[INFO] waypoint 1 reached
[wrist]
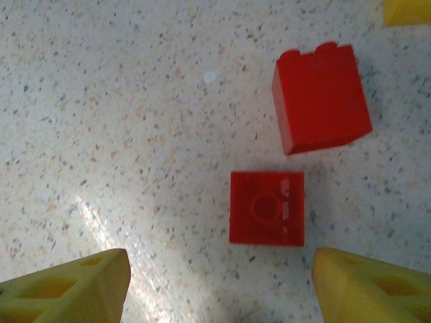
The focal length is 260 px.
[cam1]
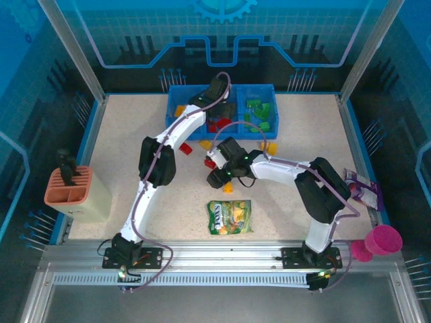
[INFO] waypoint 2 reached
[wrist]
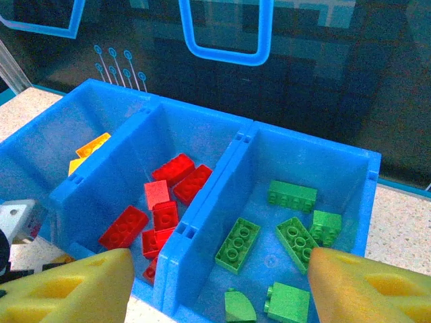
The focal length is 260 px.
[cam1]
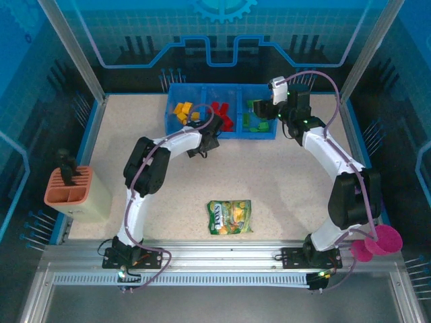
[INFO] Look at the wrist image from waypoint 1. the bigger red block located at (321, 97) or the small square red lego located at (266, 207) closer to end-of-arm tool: small square red lego
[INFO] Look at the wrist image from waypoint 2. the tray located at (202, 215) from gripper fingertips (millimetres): 166
